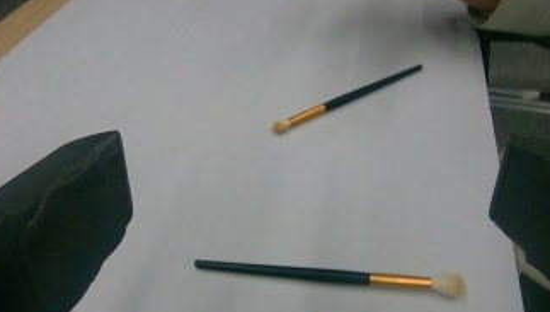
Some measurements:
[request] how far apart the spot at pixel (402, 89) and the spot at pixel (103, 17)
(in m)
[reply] 0.372 meters.
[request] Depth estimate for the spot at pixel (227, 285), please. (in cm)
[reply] 22.8 centimeters.
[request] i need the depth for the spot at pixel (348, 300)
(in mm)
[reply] 215 millimeters.
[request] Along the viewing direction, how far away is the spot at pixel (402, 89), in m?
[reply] 0.335 meters.
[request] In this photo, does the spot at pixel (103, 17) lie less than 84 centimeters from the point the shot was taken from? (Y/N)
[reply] Y.
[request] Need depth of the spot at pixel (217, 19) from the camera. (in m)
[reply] 0.442 meters.
